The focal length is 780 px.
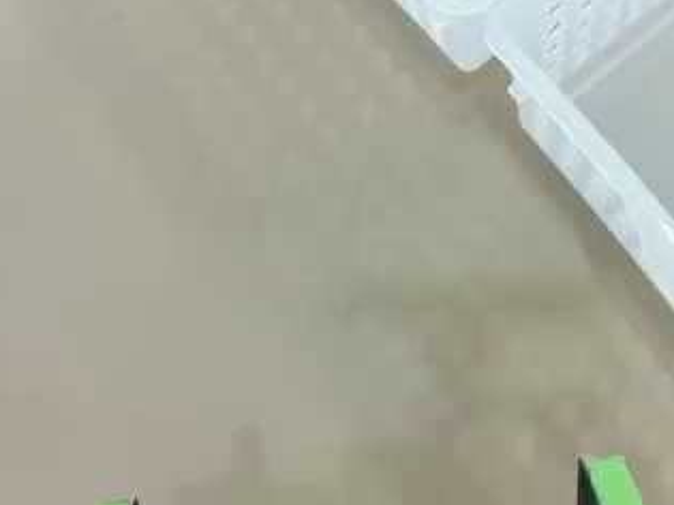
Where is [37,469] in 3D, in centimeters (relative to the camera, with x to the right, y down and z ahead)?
(-10.9, 7.9, 26.1)

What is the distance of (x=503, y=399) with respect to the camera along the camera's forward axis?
0.238 m

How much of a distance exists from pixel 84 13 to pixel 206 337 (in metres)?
0.135

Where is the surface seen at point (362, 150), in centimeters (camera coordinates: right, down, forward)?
(0.9, -3.4, 25.6)

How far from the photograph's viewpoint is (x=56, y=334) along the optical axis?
0.873 feet

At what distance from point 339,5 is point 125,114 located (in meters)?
0.086

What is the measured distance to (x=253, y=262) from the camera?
0.843 ft

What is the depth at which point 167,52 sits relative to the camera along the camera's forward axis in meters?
0.273

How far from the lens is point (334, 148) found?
257 mm

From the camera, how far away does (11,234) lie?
0.274m

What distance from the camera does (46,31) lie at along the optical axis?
28.3cm

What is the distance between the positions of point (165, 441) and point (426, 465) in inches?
3.47

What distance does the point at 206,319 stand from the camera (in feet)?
0.843

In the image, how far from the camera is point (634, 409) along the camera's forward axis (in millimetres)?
230

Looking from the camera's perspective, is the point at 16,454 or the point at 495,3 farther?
the point at 16,454

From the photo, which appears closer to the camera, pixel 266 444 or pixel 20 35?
pixel 266 444

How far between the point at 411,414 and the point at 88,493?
0.385ft

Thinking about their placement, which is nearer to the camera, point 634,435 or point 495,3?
point 495,3

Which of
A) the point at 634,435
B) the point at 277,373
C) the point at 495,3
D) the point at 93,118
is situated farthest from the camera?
the point at 93,118

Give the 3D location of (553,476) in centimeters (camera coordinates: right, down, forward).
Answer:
(6.9, 7.0, 23.2)

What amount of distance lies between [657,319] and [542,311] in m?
0.038

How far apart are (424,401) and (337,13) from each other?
0.135 meters

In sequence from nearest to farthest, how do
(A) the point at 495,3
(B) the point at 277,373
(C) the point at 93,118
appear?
(A) the point at 495,3 < (B) the point at 277,373 < (C) the point at 93,118
